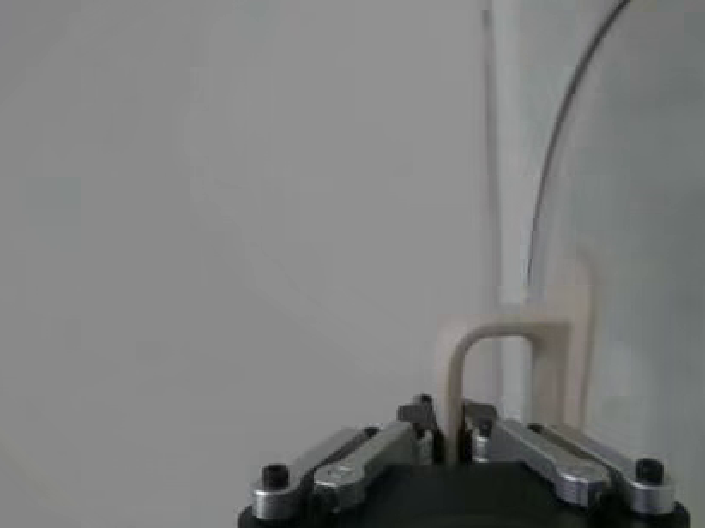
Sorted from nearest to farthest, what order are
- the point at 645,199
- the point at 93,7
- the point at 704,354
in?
the point at 704,354 < the point at 645,199 < the point at 93,7

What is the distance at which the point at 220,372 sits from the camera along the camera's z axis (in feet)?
1.708

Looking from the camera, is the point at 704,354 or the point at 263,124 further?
the point at 263,124

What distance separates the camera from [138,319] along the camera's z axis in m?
0.509

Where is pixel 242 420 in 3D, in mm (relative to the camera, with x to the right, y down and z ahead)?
(-100, 145, 532)

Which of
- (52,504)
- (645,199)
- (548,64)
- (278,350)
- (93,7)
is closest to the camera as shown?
(645,199)

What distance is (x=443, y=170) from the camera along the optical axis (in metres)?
0.474

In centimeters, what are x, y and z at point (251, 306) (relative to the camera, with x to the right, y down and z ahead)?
(-8.7, 3.7, 50.5)

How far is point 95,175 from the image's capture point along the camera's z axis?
0.478 metres

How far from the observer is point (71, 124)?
0.468 meters

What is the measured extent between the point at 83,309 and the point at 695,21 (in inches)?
19.25

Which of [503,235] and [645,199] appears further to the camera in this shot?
[503,235]

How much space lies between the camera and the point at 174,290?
19.75 inches

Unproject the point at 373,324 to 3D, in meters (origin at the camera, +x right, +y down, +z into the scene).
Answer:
(0.020, 0.055, 0.508)

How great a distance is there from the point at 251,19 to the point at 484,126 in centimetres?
20.1

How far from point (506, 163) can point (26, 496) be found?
53.0 centimetres

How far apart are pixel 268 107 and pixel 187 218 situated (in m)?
0.114

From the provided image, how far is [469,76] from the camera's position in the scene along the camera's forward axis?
45.5 centimetres

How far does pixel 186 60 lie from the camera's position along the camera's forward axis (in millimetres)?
455

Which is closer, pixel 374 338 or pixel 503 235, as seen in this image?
pixel 503 235

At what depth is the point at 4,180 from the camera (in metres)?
0.479

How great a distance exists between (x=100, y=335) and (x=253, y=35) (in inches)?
11.18

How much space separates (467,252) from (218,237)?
0.213 m
